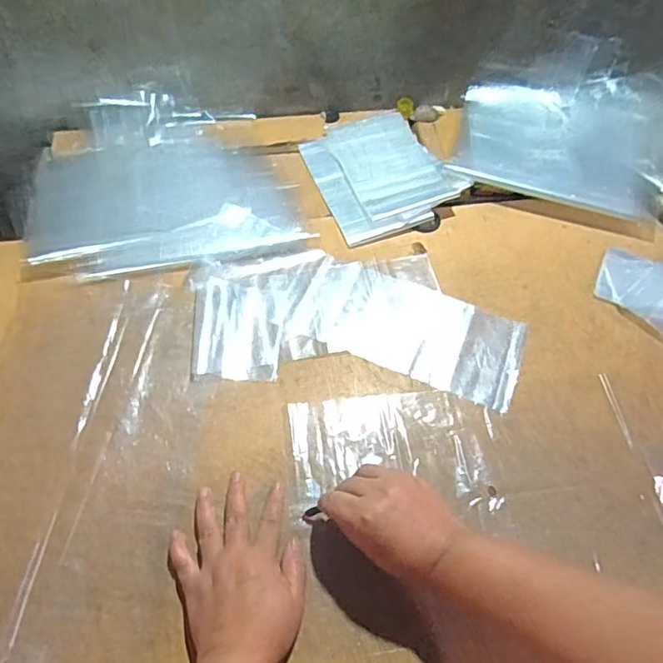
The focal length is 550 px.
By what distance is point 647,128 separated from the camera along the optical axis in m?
0.73

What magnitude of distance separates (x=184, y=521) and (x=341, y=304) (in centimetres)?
27.2

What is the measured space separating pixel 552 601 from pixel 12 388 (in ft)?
1.65

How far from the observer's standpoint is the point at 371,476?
0.44 metres

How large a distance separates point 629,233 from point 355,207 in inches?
13.45

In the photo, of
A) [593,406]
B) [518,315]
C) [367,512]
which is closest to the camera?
[367,512]

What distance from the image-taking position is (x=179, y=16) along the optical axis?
24.88 inches

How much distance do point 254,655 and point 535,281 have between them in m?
0.48

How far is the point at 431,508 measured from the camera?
42.7cm

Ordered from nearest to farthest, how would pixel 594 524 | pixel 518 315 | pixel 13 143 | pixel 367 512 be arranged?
pixel 367 512
pixel 594 524
pixel 518 315
pixel 13 143

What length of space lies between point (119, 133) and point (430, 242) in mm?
424

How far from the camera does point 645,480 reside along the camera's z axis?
1.681 feet

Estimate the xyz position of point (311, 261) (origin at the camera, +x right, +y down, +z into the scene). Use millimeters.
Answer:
(-23, -82, 639)

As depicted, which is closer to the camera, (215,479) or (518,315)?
(215,479)

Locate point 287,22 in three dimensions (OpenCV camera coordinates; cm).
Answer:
(-5.2, -36.6, 64.7)

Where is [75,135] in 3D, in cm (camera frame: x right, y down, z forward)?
(-33.8, -25.9, 72.1)

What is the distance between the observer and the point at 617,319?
1.987ft

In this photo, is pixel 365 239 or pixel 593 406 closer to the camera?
pixel 593 406

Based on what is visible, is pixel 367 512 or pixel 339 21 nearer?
pixel 367 512

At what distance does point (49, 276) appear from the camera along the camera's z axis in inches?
23.48

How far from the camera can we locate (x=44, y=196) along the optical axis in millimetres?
668

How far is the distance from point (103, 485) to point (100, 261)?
0.25 m

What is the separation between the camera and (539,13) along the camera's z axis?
0.68 metres
